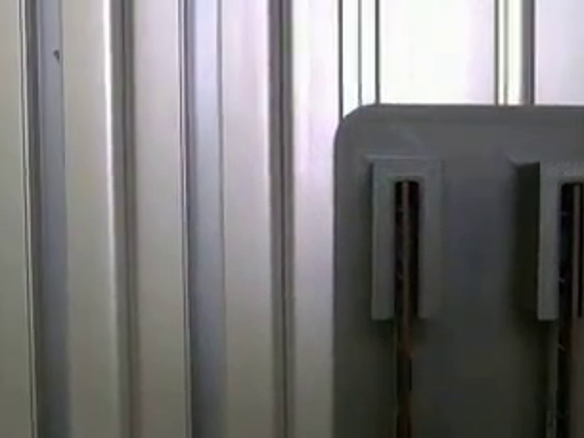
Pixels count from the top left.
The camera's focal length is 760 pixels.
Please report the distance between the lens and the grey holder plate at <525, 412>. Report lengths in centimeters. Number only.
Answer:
18
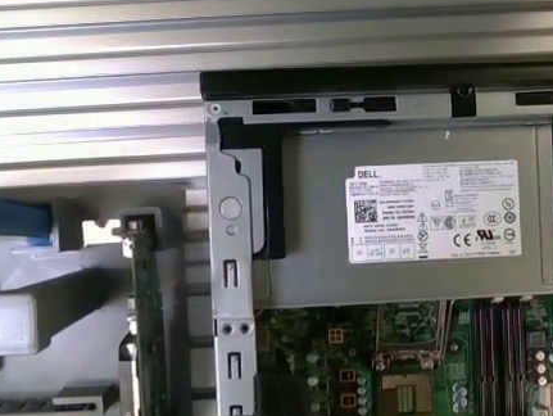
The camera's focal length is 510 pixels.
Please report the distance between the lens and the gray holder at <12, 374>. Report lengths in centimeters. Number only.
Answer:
36
